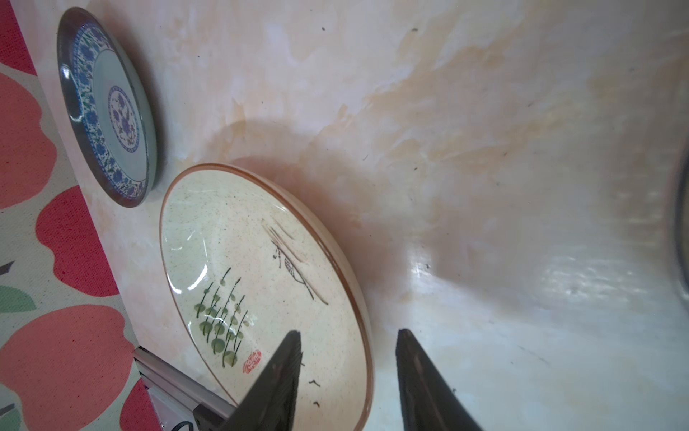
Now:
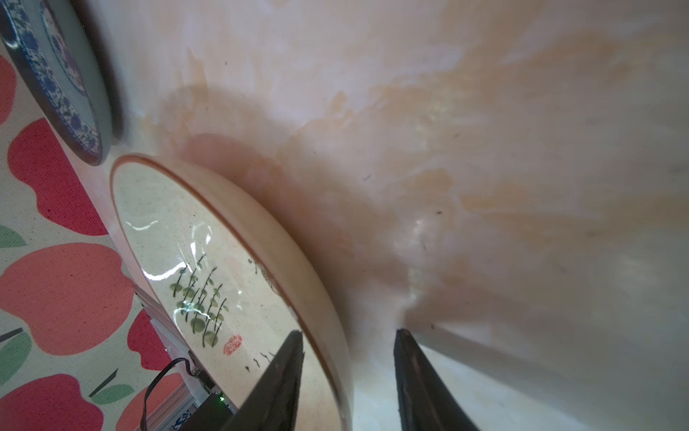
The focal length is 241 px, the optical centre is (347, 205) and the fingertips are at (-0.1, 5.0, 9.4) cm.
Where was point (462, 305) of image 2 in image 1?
[444, 236]
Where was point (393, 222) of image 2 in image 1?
[387, 186]
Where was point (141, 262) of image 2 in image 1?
[172, 282]
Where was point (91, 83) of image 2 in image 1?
[148, 137]
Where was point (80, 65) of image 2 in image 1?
[136, 127]
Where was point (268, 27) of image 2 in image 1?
[294, 72]
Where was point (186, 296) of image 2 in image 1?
[209, 315]
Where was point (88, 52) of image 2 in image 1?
[148, 115]
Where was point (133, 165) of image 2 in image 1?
[191, 179]
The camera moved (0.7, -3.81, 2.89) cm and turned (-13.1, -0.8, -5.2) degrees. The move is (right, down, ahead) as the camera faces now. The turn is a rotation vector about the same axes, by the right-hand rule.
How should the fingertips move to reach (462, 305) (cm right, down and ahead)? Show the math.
In image 1: (444, 236)
Lens distortion: small
Corrected for the turn = (444, 236) rotated by (13.1, 0.8, 5.2) degrees = (447, 190)
Disparity in y = 190 − 305 = -115 px
Pixels from centre = 190 − 205 = -15 px
Depth = (focal length × move down − pixels from centre × move ahead) / disparity = (241 × (-3.81) − (-15) × 2.89) / (-115) = (-918.21 − (-43.35)) / (-115) = -874.86 / (-115) = 7.6 cm
Right of the camera ≈ 3.6 cm
Down from the camera ≈ 2.9 cm
Offset = (right, down, depth) − fingertips = (3.6, 2.9, 7.6) − (-0.1, 5.0, 9.4) = (3.7, -2.1, -1.8) cm
Between the fingers? no
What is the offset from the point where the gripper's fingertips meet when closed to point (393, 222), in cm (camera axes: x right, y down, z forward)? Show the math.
In image 1: (387, 186)
Lens distortion: small
Corrected for the turn = (387, 186) rotated by (13.1, 0.8, 5.2) degrees = (397, 133)
Disparity in y = 133 − 222 = -89 px
Pixels from centre = 133 − 205 = -72 px
Depth = (focal length × move down − pixels from centre × move ahead) / disparity = (241 × (-3.81) − (-72) × 2.89) / (-89) = (-918.21 − (-208.08)) / (-89) = -710.13 / (-89) = 8.0 cm
Right of the camera = (x − centre x) × depth / focal length = (393 − 347) × 8.0 / 241 = 1.5 cm
Down from the camera = (y − centre y) × depth / focal length = (222 − 205) × 8.0 / 241 = 0.6 cm
Offset = (right, down, depth) − fingertips = (1.5, 0.6, 8.0) − (-0.1, 5.0, 9.4) = (1.6, -4.4, -1.4) cm
Between the fingers? no
